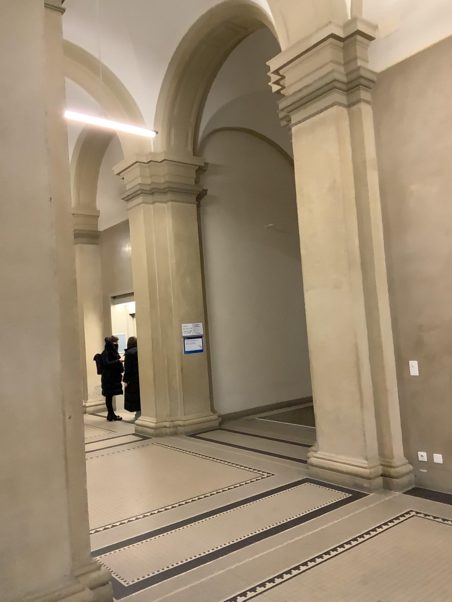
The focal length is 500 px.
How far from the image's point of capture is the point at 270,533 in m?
3.94

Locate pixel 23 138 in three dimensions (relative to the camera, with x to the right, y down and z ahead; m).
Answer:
(-1.22, -0.94, 3.02)

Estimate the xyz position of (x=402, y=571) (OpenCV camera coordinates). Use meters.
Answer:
(1.16, 1.81, 3.27)

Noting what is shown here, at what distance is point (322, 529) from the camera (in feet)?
13.0

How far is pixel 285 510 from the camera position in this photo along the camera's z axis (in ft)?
14.4

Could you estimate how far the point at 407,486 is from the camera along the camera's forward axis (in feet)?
15.4

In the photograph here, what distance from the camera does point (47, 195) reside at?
314 centimetres

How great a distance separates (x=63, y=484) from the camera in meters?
3.00

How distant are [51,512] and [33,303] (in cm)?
123

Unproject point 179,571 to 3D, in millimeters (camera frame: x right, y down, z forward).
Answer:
(-315, 1895, 3418)

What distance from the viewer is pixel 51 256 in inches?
120

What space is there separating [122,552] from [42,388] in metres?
1.65

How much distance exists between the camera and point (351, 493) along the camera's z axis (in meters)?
4.66

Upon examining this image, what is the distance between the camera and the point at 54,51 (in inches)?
126
